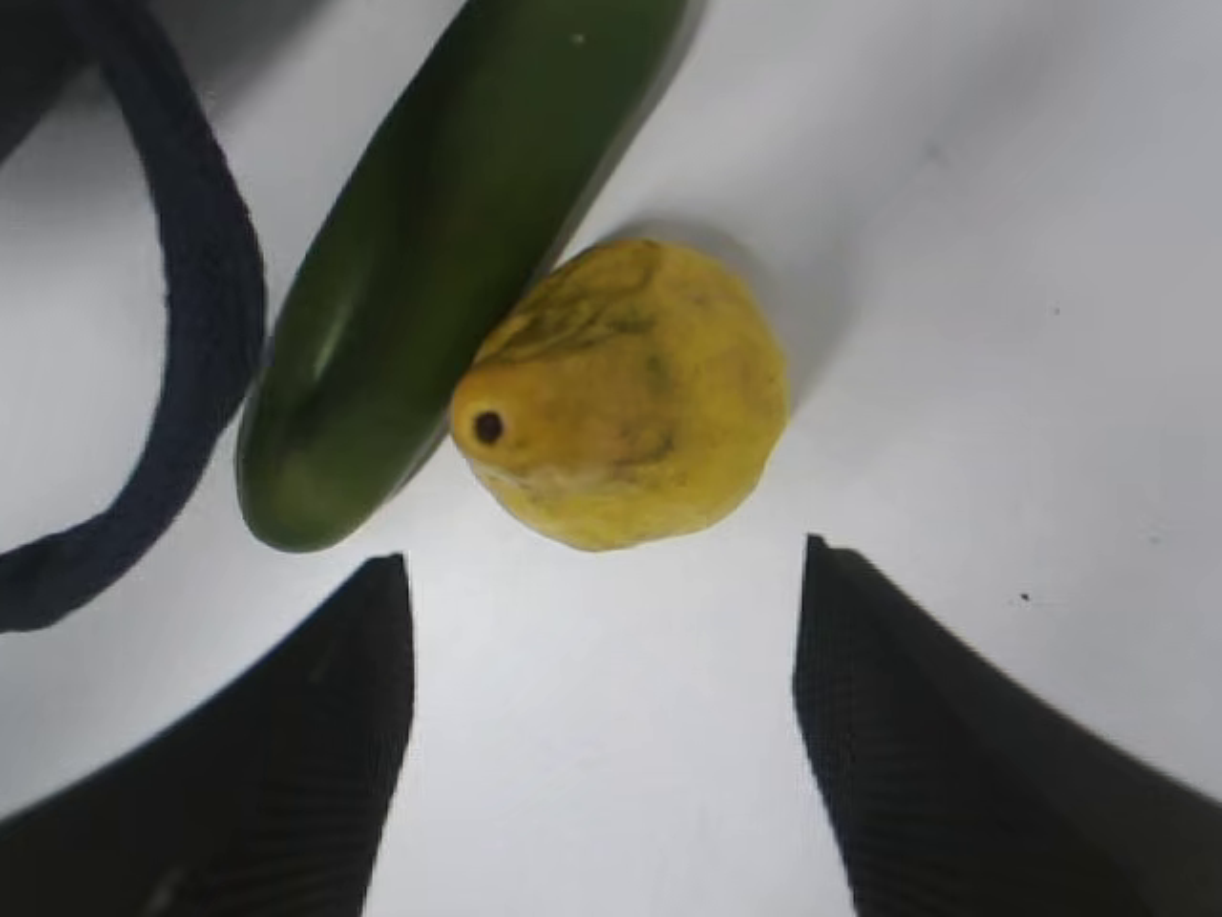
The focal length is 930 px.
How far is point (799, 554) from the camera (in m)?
0.242
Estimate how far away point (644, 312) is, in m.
0.185
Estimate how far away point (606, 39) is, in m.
0.201
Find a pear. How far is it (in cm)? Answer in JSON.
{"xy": [632, 390], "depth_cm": 17.0}
